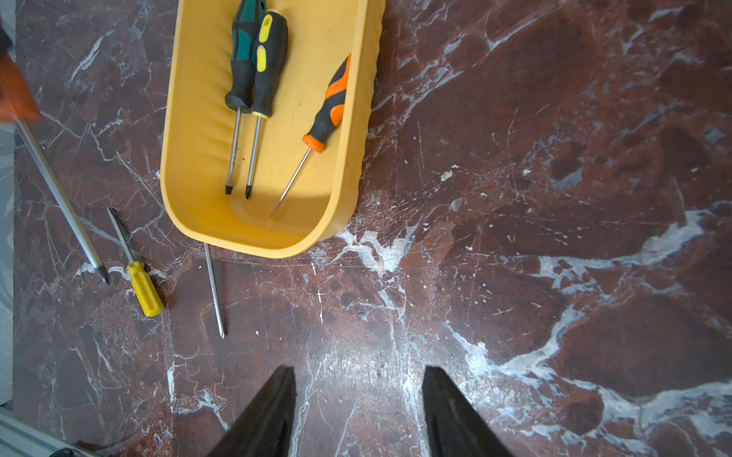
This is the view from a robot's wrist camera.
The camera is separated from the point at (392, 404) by 21.0 cm.
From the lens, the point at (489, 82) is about 18.8 cm away.
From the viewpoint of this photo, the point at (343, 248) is 22.7 cm away.
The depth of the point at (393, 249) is 21.1 cm.
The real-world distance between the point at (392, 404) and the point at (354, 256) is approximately 11.6 cm.
